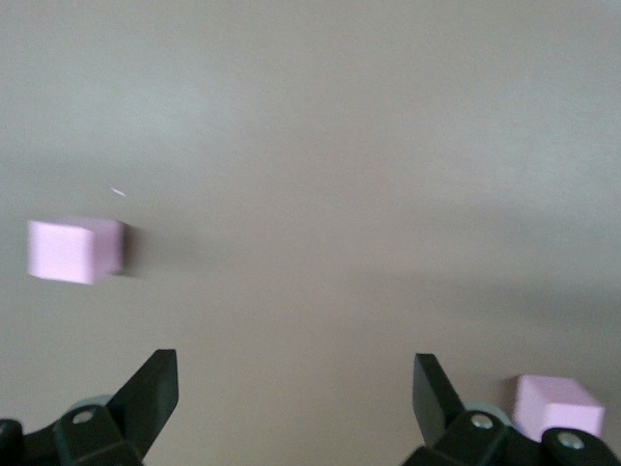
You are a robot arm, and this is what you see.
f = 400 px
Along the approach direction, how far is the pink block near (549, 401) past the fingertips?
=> 9.8 inches
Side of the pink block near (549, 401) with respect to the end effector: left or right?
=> right
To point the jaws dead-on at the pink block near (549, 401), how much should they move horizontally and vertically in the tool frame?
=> right 10.0 inches and down 6.0 inches
